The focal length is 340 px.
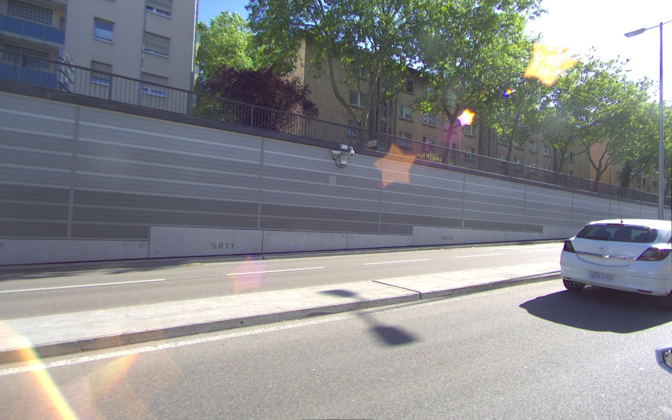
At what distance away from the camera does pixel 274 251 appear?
1403 centimetres

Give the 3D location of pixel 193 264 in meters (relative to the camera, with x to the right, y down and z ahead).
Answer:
(-4.69, 1.61, 11.16)

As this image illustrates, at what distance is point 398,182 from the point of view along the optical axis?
57.6 ft

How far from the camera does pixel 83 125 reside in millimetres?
10940

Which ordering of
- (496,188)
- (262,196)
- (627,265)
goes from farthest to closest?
(496,188), (262,196), (627,265)

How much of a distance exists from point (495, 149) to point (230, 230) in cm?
3967

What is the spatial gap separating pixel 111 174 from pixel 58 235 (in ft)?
7.51

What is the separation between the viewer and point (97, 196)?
36.5 ft

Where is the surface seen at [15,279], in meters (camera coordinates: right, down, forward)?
(-7.57, 1.52, 8.07)

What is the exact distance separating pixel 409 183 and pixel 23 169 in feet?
49.7

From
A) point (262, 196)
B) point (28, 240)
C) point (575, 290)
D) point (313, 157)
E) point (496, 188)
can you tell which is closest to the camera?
point (575, 290)

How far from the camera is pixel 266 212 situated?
45.9 ft

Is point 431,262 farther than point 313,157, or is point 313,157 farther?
point 313,157

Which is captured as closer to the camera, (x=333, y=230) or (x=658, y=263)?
(x=658, y=263)

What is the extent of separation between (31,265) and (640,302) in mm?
14200

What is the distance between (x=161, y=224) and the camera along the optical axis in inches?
474

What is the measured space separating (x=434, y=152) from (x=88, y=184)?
30.0m

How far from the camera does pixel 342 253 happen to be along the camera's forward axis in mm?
14738

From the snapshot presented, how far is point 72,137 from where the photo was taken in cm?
1079

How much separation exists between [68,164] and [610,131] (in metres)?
42.9

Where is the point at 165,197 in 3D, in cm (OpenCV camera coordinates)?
(-608, -51, 1212)

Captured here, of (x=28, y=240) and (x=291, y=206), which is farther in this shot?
(x=291, y=206)

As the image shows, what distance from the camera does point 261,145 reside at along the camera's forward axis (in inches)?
546
